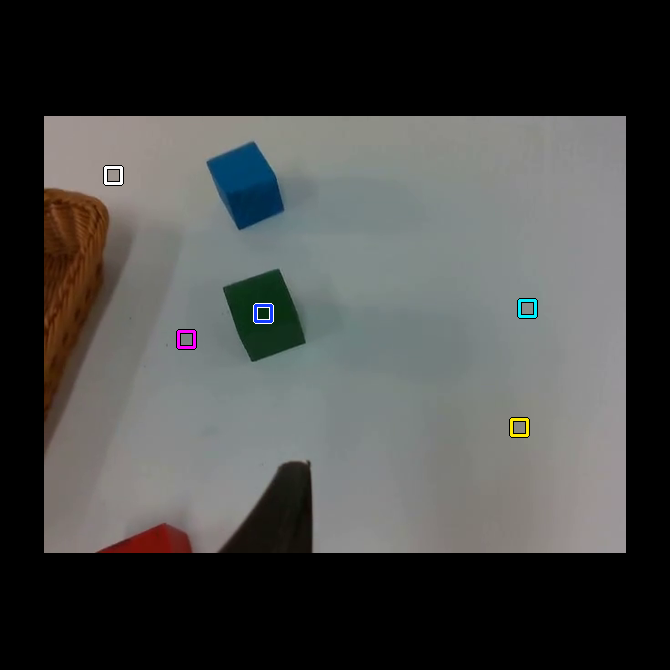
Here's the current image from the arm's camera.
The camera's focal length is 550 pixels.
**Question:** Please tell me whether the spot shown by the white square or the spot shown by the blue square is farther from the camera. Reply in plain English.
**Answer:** Checking the spot shown by the white square against the spot shown by the blue square, the farther from the camera turns out to be the spot shown by the white square.

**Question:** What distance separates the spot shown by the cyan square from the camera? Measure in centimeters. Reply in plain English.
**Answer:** From the lens, the spot shown by the cyan square is about 47.0 centimetres away.

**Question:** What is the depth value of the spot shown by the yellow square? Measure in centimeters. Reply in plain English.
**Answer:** Measured from the camera, the spot shown by the yellow square is 42.5 centimetres away.

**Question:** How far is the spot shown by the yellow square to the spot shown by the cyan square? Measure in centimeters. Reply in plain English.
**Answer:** A string stretched from the spot shown by the yellow square to the spot shown by the cyan square would measure 10.7 centimetres.

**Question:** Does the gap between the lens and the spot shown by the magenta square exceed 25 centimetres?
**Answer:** yes

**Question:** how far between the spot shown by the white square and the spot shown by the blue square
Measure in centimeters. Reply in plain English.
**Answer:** The spot shown by the blue square lies at a distance from the spot shown by the white square of about 27.1 centimetres.

